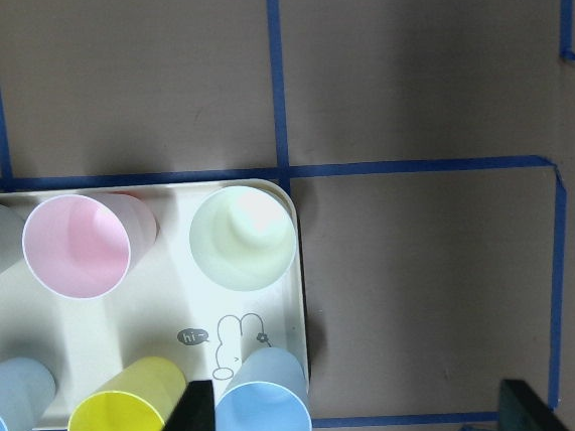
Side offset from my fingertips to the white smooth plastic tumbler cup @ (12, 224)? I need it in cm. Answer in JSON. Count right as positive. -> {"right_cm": -27}
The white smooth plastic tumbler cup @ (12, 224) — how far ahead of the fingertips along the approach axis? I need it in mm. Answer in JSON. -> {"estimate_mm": 225}
